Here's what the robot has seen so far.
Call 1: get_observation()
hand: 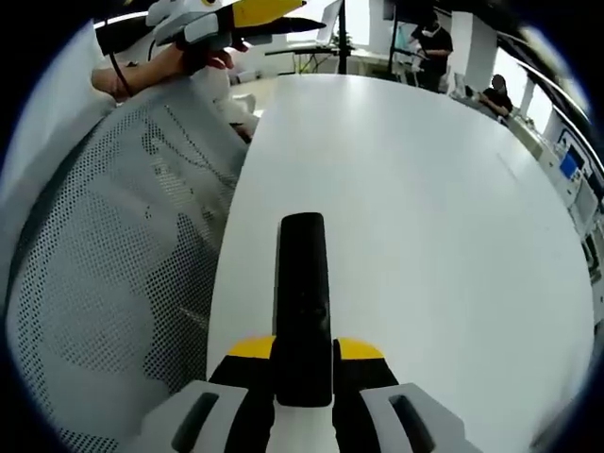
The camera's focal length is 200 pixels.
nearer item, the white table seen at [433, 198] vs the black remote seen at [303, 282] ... The black remote
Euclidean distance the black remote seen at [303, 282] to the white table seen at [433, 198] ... 189 millimetres
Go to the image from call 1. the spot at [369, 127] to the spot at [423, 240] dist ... 222 millimetres
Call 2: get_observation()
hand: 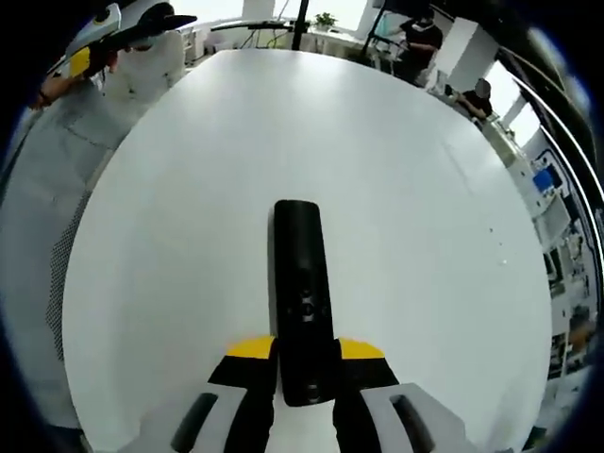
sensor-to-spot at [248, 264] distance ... 146 millimetres
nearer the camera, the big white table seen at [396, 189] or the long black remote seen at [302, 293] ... The long black remote
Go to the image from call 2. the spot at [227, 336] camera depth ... 122 millimetres
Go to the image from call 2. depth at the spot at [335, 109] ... 264 millimetres
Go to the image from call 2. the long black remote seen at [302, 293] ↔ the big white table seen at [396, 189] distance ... 168 millimetres
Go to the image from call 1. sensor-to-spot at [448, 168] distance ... 233 millimetres
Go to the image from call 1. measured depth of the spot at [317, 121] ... 296 millimetres
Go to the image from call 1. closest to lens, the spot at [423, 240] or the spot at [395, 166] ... The spot at [423, 240]
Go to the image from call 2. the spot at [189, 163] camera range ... 175 millimetres
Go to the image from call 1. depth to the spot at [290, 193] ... 207 millimetres
